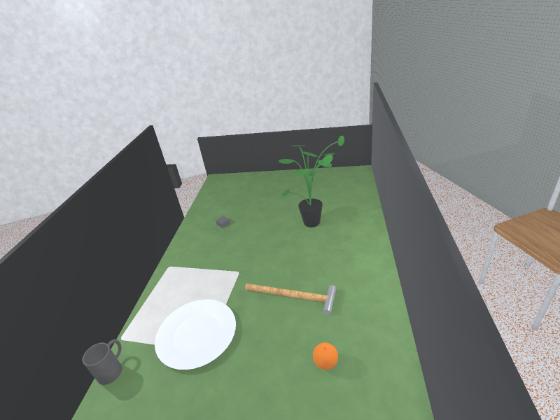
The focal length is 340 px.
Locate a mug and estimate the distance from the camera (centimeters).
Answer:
(105,367), 99.7 centimeters

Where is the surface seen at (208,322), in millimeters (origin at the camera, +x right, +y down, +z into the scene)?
(-243, 384, 1167)

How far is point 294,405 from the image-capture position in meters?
0.914

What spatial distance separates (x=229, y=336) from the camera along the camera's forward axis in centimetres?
110.0

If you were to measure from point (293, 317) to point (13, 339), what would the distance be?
887 millimetres

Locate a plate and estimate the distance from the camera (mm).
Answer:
(194, 334), 1134 mm

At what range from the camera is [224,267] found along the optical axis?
4.565ft

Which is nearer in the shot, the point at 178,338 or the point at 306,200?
the point at 178,338

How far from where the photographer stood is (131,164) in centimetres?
174.3

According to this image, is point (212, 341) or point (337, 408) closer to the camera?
point (337, 408)

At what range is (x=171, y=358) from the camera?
1.062 m

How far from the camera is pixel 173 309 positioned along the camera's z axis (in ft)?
4.059

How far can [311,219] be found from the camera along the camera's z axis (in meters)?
1.507

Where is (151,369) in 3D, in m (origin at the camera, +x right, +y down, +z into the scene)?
(-0.396, 0.491, 1.053)

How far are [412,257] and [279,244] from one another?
23.83 inches

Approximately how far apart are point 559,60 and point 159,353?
105.48 inches

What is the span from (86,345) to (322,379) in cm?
99.8

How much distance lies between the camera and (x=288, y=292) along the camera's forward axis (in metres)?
1.210

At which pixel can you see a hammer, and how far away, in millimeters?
(298, 295), 1198 millimeters

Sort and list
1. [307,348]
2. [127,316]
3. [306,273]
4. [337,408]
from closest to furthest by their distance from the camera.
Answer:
[337,408] < [307,348] < [306,273] < [127,316]
